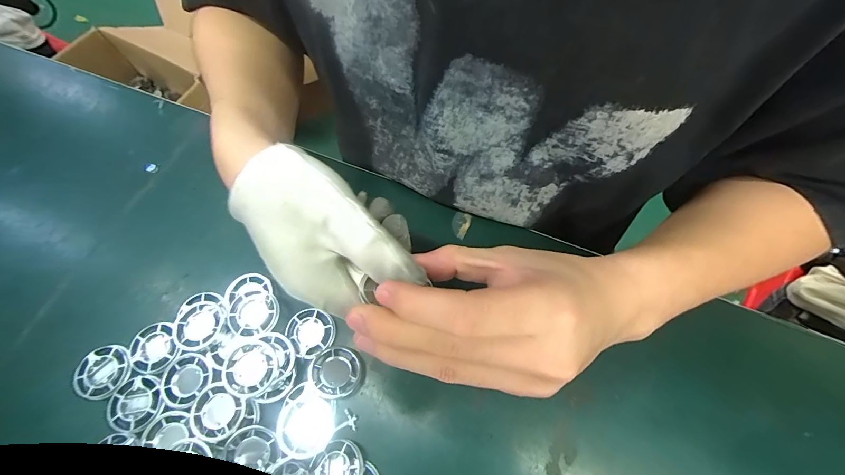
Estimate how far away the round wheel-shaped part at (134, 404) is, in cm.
26.7
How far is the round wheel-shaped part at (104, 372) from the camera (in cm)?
27.7
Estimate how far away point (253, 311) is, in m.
0.281
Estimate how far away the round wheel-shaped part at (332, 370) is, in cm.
27.4
